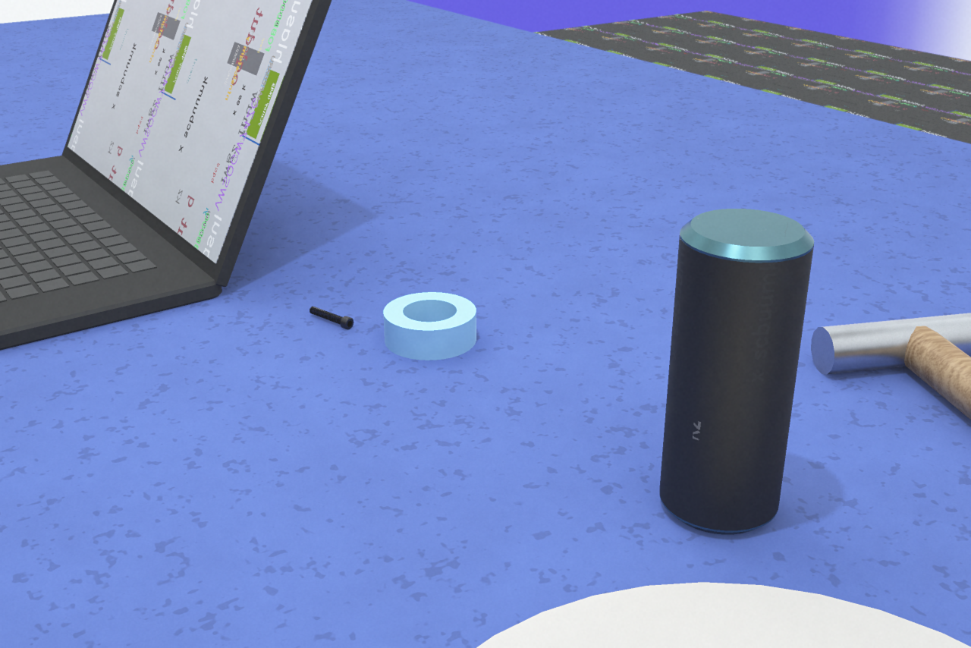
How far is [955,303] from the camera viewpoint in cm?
70.2

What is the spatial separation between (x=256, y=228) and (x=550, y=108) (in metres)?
0.44

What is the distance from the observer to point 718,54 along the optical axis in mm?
5266

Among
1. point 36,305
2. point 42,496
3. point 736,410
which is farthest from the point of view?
point 36,305

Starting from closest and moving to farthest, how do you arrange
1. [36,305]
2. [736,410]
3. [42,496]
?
1. [736,410]
2. [42,496]
3. [36,305]

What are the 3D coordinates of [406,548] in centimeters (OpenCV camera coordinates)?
(-3.4, 9.6, 46.8)

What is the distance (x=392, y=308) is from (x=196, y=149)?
218 mm

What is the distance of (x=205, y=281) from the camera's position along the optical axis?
2.309 feet

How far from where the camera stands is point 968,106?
14.185ft

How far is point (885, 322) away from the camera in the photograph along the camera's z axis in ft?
2.01

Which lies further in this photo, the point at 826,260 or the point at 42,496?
the point at 826,260

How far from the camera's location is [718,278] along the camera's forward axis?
42.6cm

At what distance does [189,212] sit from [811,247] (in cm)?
46.5

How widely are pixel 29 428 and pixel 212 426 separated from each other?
0.305 ft

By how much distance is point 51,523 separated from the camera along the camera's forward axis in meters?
0.48

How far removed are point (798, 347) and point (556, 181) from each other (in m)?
0.51

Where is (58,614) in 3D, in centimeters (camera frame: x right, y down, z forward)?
(-16.8, 11.4, 43.0)

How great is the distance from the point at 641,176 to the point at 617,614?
0.59 metres

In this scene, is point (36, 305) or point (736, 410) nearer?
point (736, 410)

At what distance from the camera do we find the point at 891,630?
0.40 metres

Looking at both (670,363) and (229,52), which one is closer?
(670,363)

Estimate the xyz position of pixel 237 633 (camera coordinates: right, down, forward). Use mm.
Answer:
(-95, 119, 419)

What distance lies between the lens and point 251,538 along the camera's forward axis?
1.558ft
